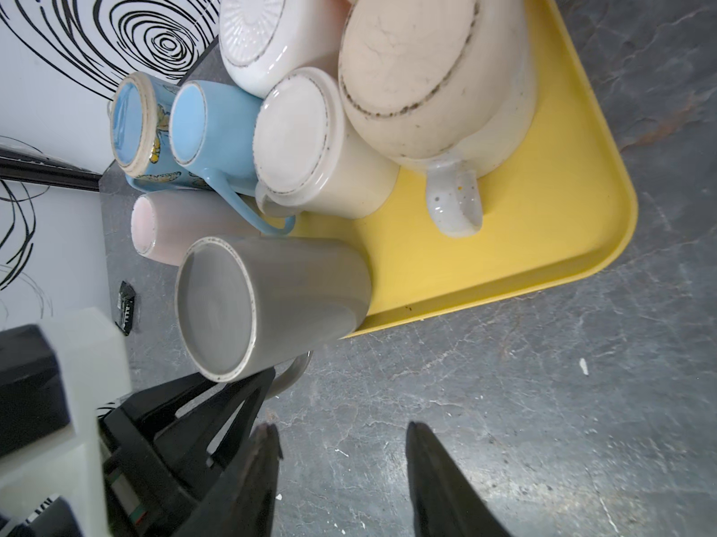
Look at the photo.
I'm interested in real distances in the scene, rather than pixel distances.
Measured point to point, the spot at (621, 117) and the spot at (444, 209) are 10.6 centimeters apart.
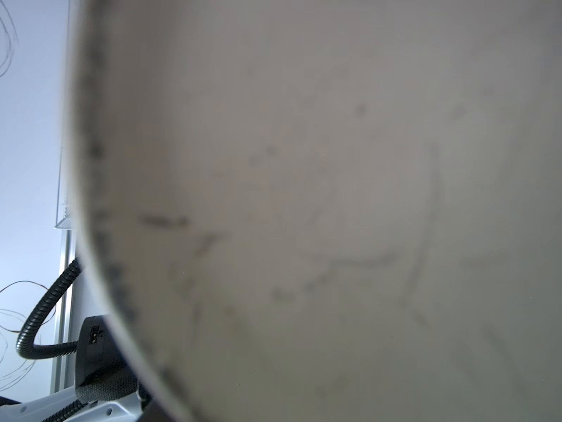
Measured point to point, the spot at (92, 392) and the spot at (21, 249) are 53.0 centimeters apart.
